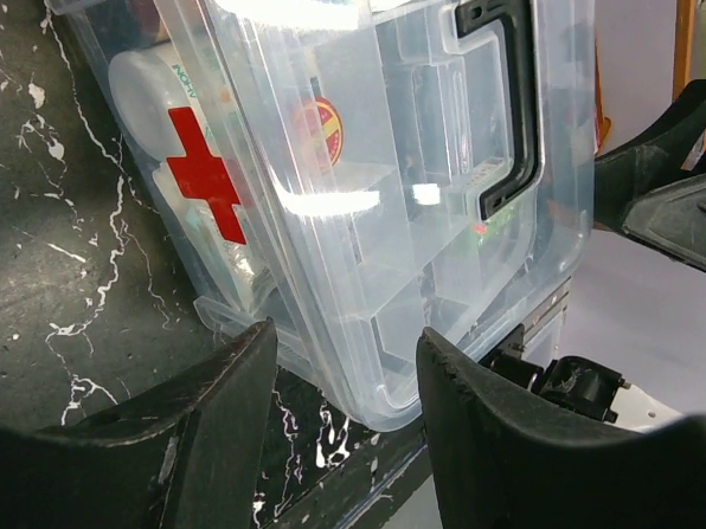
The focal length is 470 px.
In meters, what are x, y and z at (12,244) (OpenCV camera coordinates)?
(-0.140, -0.008, 0.188)

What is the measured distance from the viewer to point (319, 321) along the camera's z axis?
0.493ft

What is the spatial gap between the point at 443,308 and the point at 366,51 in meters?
0.109

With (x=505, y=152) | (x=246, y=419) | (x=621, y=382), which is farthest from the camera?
(x=621, y=382)

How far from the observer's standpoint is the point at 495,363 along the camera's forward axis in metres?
0.581

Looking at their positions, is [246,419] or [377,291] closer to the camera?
[246,419]

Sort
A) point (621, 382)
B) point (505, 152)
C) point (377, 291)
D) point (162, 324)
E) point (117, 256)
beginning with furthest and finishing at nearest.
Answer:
1. point (621, 382)
2. point (162, 324)
3. point (117, 256)
4. point (505, 152)
5. point (377, 291)

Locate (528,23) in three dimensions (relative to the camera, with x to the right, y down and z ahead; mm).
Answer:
(64, -88, 169)

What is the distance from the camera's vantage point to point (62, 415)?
21.6 cm

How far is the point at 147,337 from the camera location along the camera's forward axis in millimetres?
241

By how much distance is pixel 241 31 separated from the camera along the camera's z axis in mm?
108

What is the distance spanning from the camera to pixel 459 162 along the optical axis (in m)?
0.178

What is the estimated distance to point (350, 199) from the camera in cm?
14.3

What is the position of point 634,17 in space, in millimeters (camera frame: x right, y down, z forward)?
(354, -311, 584)

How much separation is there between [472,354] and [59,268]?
19.6 centimetres

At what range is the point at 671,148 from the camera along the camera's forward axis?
26.4 cm

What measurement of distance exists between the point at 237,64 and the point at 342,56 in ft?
0.114

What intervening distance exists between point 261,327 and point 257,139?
53 mm

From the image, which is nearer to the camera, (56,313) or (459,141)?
(459,141)

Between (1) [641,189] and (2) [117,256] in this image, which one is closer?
(2) [117,256]

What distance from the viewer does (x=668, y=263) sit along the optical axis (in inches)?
26.72

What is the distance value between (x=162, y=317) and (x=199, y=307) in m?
0.020

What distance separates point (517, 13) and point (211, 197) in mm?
132
